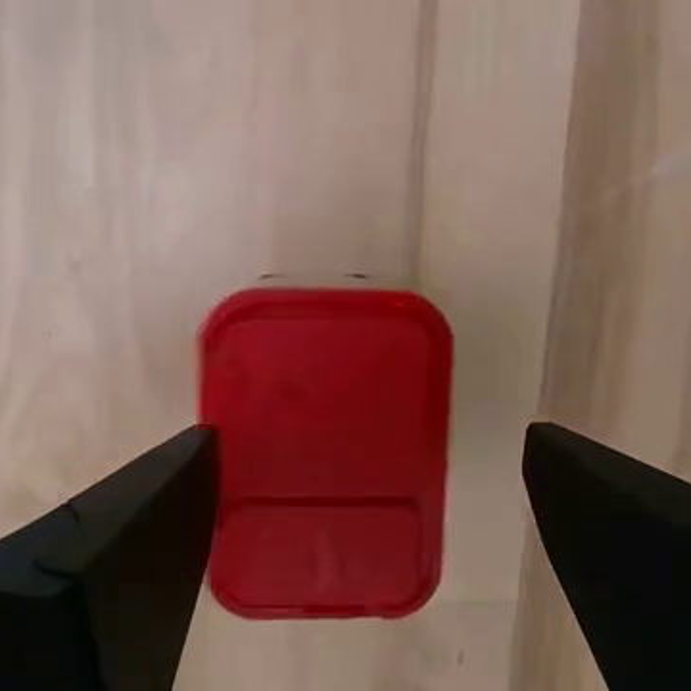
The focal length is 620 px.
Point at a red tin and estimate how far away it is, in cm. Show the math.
Position in the image: (327, 452)
Endpoints: (325, 286), (325, 617)
Apparent size = 617 - 286 = 331 px
True size ≈ 6.6 cm
Distance = focal length * true size / apparent size = 620 * 6.6 / 331 = 12.4 cm
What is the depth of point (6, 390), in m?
0.20
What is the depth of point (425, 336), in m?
0.12
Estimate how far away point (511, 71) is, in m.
0.19
